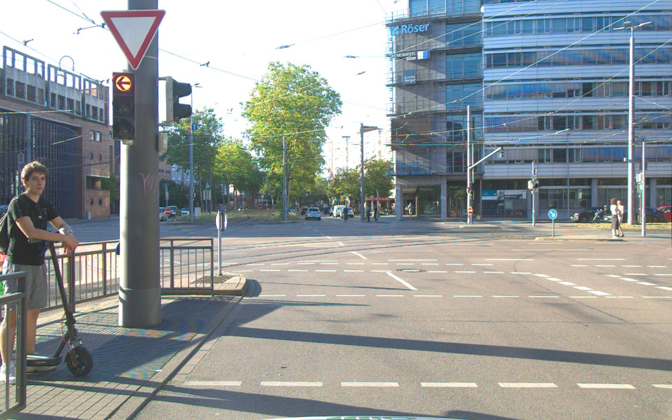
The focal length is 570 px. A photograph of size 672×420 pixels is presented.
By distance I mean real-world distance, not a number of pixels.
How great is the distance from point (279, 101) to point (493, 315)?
6045 centimetres

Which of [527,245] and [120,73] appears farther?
[527,245]

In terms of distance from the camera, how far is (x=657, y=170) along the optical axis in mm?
58683

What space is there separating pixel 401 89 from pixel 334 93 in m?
11.9

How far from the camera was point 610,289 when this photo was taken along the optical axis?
11.1 metres

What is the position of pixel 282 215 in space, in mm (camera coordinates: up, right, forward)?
(-986, -6986, 66953)

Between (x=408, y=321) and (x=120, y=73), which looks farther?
(x=408, y=321)

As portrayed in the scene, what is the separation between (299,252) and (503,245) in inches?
324

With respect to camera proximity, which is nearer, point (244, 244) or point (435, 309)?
point (435, 309)

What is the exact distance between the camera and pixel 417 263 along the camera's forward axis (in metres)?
16.0

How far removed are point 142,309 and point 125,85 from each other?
106 inches

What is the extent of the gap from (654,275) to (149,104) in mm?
11892

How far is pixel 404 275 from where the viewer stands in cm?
1312

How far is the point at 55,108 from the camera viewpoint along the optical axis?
77.1 metres

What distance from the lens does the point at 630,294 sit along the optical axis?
34.4 ft

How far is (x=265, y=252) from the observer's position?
65.6ft

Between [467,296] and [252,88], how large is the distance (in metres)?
69.1

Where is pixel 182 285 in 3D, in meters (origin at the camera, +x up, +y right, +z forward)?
(-1.41, -2.97, 10.55)

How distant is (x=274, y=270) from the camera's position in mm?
14068

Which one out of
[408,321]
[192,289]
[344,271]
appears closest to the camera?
[408,321]

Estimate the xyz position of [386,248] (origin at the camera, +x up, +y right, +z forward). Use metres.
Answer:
(-1.52, 1.72, 21.51)

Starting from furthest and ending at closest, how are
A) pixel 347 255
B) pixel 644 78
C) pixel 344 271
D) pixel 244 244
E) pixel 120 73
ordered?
pixel 644 78
pixel 244 244
pixel 347 255
pixel 344 271
pixel 120 73

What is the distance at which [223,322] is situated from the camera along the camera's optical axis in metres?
7.78
